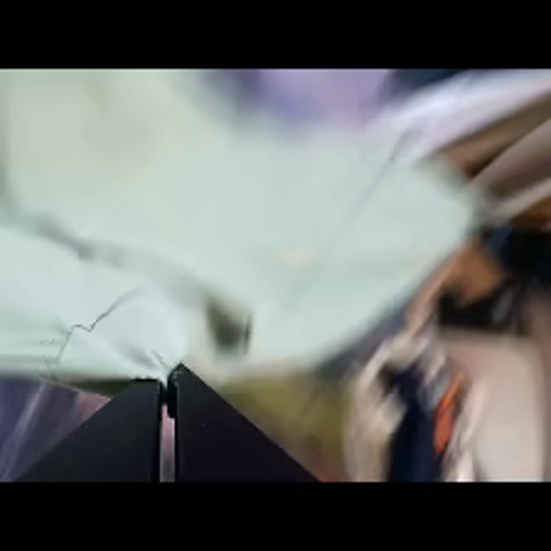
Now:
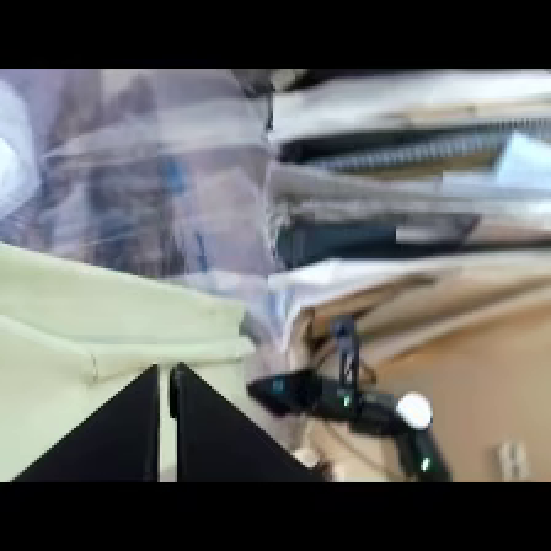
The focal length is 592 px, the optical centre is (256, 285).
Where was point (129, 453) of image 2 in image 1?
on the gripper
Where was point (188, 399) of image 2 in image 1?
on the gripper
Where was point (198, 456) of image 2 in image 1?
on the gripper
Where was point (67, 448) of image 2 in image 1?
on the gripper
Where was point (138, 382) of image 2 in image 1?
on the gripper
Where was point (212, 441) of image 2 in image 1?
on the gripper
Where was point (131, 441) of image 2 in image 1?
on the gripper
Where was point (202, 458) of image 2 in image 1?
on the gripper
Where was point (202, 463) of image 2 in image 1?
on the gripper
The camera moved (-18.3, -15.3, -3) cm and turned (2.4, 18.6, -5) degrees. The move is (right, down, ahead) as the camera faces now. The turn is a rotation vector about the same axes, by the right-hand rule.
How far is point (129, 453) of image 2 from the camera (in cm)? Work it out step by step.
Same point in image 1: it moves with the camera, so can't triangulate
Depth ≈ 11.0 cm
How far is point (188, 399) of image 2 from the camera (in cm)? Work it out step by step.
Same point in image 1: it moves with the camera, so can't triangulate
Depth ≈ 13.4 cm
